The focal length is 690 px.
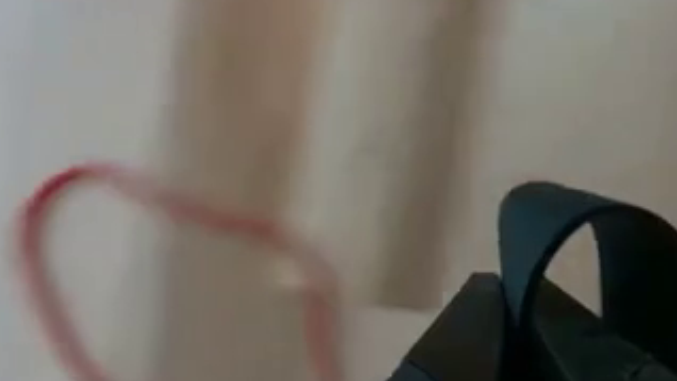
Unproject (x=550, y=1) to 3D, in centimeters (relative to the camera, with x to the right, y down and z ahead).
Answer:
(5.4, -4.8, 16.9)

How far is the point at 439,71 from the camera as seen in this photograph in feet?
0.577

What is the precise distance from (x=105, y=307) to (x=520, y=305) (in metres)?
0.140

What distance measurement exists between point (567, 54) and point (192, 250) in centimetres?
11.1

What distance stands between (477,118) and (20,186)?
12.8 centimetres

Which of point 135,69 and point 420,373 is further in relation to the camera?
point 135,69

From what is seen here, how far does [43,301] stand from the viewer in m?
0.203

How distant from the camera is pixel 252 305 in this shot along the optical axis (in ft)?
0.613

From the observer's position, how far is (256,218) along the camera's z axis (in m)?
0.188

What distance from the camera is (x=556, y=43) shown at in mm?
168

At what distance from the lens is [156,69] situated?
0.197 m

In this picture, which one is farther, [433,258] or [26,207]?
[26,207]

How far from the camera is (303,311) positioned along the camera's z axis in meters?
0.183

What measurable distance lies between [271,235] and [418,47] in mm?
62

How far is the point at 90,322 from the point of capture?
0.199 meters

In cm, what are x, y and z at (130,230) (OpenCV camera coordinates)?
(-5.5, 1.1, 19.7)

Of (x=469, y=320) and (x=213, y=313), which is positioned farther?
(x=213, y=313)
